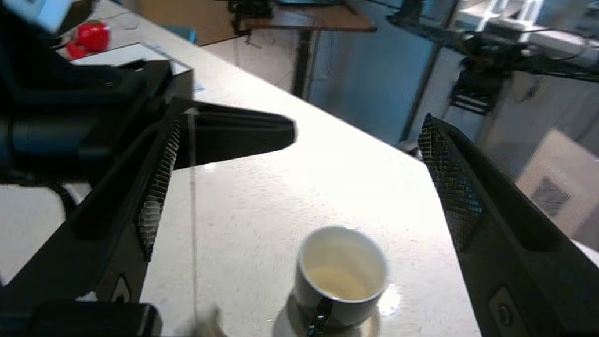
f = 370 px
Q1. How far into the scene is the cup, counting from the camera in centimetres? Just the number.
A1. 38.1

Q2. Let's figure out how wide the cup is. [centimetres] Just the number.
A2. 9.5

